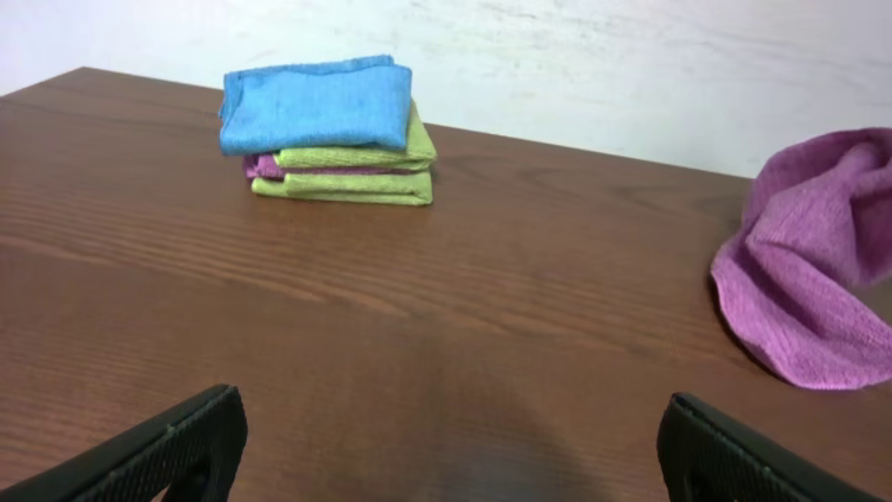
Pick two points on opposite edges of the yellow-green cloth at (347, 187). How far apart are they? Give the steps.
Actual size ≈ 16.3 cm
Edge pixels: (252, 187), (431, 187)
Size in the image = 431 - 252 = 179 px
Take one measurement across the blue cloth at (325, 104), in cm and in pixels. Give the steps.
Actual size ≈ 17.1 cm
Edge pixels: (222, 108), (410, 101)
Size in the image = √((410 - 222)² + (108 - 101)²) = 188 px
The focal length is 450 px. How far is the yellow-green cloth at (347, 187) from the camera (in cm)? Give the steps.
Depth = focal length × actual size / size in the image = 450 × 16.3 / 179 = 41.0 cm
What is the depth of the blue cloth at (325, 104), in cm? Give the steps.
Depth = focal length × actual size / size in the image = 450 × 17.1 / 188 = 40.9 cm
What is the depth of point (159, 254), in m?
0.348
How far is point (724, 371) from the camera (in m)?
0.325
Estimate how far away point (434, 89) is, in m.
0.609
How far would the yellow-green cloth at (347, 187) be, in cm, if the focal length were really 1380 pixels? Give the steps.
Depth = focal length × actual size / size in the image = 1380 × 16.3 / 179 = 125.7 cm
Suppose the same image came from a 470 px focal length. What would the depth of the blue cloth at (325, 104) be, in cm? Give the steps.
Depth = focal length × actual size / size in the image = 470 × 17.1 / 188 = 42.8 cm
